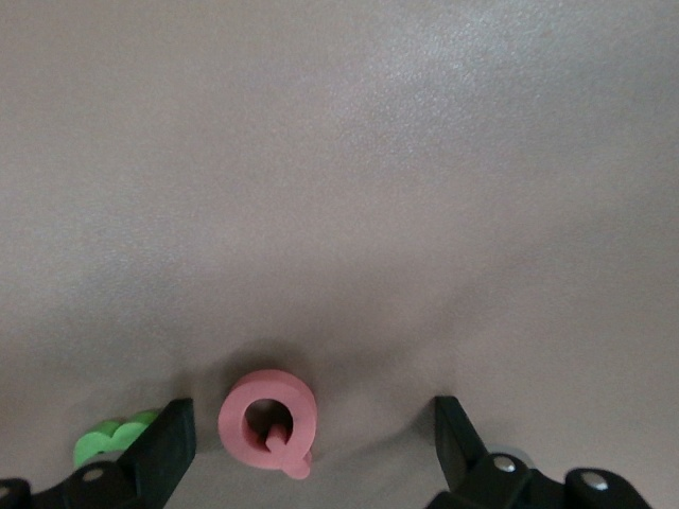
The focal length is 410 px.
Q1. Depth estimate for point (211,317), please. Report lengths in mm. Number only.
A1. 140

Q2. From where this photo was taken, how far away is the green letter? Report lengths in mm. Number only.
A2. 137

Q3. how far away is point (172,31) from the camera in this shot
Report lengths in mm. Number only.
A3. 129

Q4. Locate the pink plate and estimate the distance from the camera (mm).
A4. No pink plate visible

